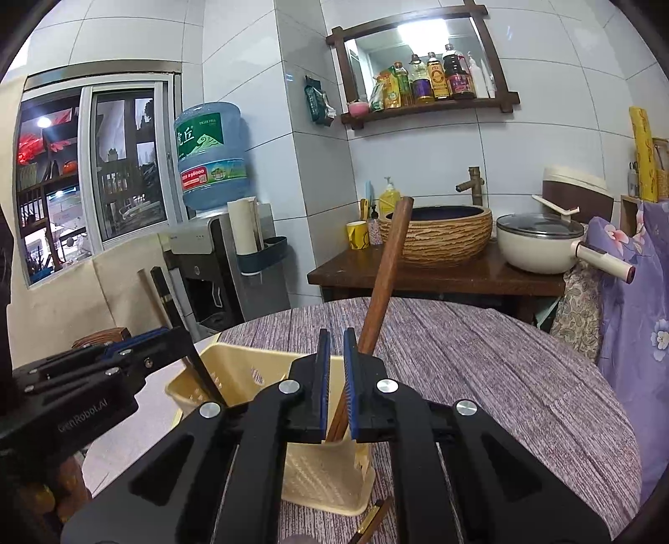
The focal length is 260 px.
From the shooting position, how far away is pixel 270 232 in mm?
927

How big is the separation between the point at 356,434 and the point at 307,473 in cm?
10.7

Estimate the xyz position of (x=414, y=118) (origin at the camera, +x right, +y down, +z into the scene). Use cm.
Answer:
(33.0, -63.0, 90.1)

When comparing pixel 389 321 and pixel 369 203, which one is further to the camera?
pixel 369 203

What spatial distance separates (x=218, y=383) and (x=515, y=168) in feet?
3.65

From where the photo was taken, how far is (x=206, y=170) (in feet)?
2.37

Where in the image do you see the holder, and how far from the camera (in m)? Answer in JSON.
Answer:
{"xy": [326, 473], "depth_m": 0.119}

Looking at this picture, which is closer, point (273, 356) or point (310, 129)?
point (273, 356)

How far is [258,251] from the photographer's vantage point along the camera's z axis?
0.76m

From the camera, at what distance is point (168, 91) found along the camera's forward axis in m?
0.75

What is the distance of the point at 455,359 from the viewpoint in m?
0.34

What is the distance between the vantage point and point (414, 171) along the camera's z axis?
0.99 meters

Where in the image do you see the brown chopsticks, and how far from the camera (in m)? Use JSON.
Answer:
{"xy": [382, 293], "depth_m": 0.151}

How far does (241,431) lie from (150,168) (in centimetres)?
117.3

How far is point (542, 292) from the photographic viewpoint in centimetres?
49.5

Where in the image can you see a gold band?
(368,519)

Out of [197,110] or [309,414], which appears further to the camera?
[197,110]

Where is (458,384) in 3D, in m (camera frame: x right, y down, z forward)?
(0.165, 0.153, 0.292)

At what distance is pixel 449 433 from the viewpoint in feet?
0.20

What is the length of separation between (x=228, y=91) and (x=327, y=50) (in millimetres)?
514
